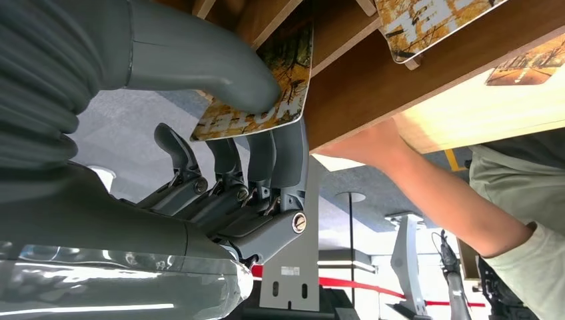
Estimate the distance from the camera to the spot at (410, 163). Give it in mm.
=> 375
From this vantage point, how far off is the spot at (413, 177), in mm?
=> 384
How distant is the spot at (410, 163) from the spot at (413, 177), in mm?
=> 21
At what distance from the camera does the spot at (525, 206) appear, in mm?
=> 626
